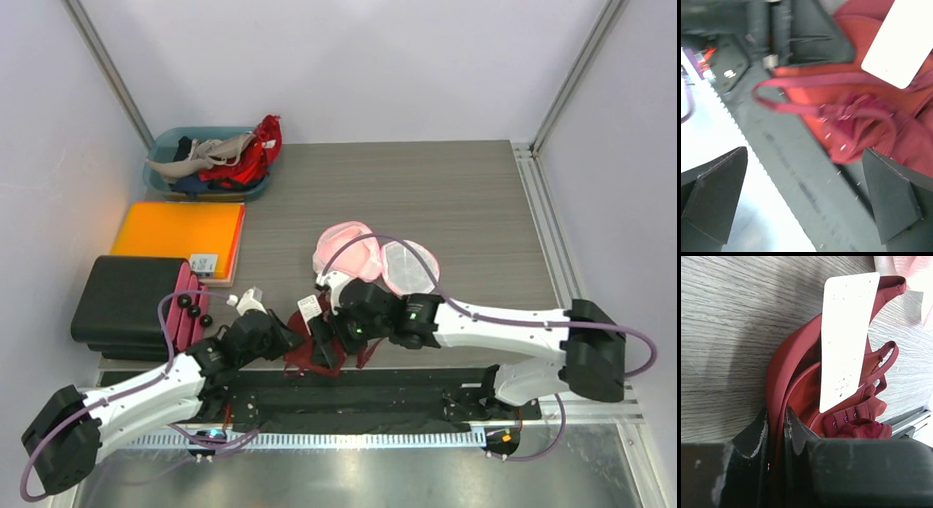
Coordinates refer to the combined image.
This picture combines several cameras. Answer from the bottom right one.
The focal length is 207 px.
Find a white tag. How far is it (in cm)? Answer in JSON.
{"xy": [847, 341], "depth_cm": 13.4}
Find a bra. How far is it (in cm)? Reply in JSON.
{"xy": [792, 361], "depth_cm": 11.1}
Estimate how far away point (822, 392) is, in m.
0.141
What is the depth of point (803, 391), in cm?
14.6
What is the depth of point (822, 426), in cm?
17.3
